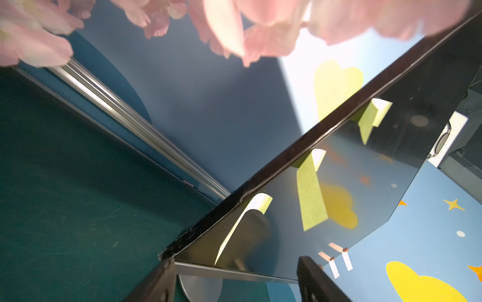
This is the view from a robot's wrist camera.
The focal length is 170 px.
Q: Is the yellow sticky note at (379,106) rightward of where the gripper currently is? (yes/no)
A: yes
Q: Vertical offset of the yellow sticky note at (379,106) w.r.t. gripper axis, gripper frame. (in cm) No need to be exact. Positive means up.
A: 7
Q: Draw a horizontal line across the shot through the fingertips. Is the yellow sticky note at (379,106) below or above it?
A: above
